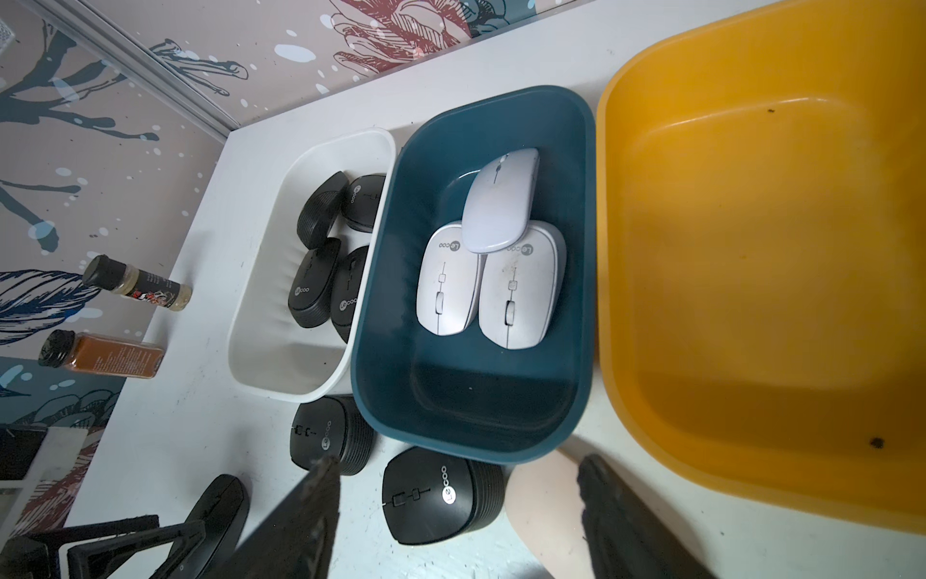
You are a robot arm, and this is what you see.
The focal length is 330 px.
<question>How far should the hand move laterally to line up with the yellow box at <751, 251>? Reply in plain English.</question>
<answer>To be in line with the yellow box at <751, 251>, the fingertips should slide 0.187 m right.</answer>
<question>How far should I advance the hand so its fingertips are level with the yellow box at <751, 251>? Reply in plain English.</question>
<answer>Along where the gripper points, the separation between its tips and the yellow box at <751, 251> is 0.136 m.</answer>
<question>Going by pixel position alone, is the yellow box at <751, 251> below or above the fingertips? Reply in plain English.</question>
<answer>The yellow box at <751, 251> appears above the fingertips in the image.</answer>
